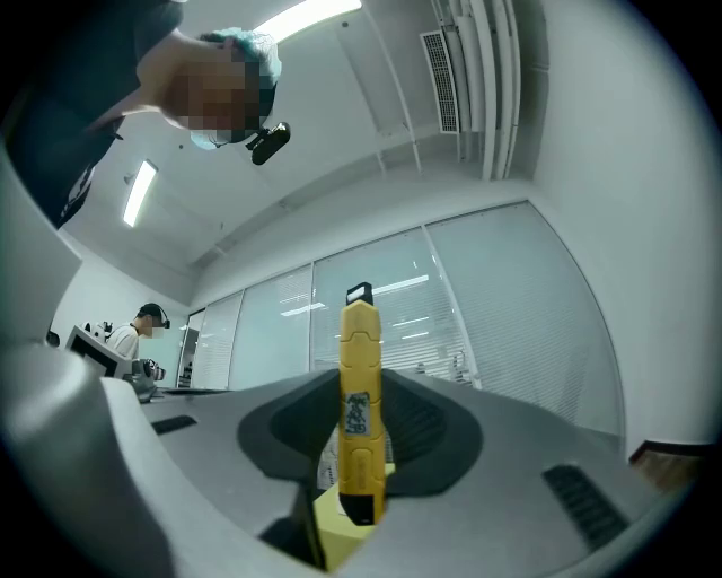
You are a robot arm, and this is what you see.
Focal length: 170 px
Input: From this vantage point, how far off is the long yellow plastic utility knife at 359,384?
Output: Seen from the camera, the long yellow plastic utility knife at 359,384 lies at a depth of 0.10 meters.
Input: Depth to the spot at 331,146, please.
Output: By my estimate, the spot at 331,146 is 1.31 meters from the camera.
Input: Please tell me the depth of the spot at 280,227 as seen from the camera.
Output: The spot at 280,227 sits 1.95 meters from the camera.
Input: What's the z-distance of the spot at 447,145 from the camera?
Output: By my estimate, the spot at 447,145 is 1.32 meters from the camera.
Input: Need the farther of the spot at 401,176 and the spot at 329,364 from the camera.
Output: Ranking the spot at 401,176 and the spot at 329,364 by depth, the farther comes out as the spot at 401,176.
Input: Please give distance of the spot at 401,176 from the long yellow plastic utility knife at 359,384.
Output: A straight line from the spot at 401,176 to the long yellow plastic utility knife at 359,384 would be 1.86 meters long.
